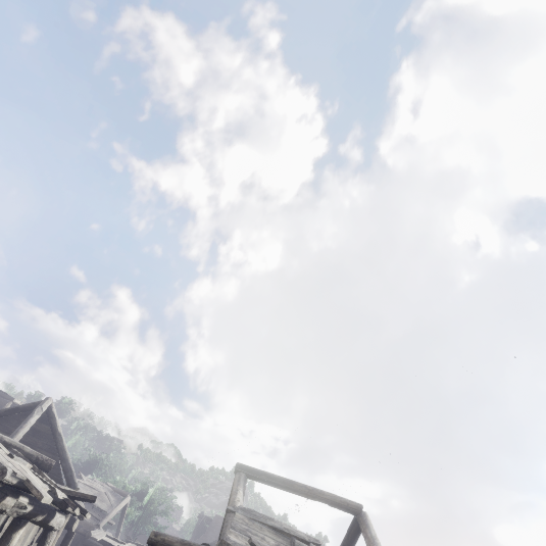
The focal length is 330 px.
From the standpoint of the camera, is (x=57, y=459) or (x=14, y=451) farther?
(x=57, y=459)

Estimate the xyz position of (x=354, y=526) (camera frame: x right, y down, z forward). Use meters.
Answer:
(3.05, 9.64, 11.98)

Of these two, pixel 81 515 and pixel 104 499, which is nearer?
pixel 81 515

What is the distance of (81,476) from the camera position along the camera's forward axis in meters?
27.9

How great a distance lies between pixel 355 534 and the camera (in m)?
12.0

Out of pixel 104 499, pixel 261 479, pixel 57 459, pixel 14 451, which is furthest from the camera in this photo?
pixel 104 499

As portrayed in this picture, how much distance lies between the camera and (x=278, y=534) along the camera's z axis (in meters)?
9.13

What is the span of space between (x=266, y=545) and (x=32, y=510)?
6797 millimetres

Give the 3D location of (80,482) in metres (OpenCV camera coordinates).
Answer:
(-17.12, 18.61, 27.29)

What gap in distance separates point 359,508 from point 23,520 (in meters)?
11.0

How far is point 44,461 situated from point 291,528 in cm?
929

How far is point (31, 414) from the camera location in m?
15.5

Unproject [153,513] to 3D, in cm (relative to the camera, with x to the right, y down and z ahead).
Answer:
(-1429, 2877, 3678)

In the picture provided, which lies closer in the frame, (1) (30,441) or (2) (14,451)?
(2) (14,451)

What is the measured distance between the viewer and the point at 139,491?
38053 millimetres

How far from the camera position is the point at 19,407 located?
16.9m

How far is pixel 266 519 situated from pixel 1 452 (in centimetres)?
784

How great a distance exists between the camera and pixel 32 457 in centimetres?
1131

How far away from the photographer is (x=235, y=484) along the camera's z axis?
1149 cm

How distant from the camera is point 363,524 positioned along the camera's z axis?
36.9 ft

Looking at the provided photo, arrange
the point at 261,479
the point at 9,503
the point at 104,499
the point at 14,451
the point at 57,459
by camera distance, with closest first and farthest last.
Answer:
the point at 9,503, the point at 14,451, the point at 261,479, the point at 57,459, the point at 104,499

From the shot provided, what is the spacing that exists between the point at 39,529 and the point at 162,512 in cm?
3053

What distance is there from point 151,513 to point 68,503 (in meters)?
35.9
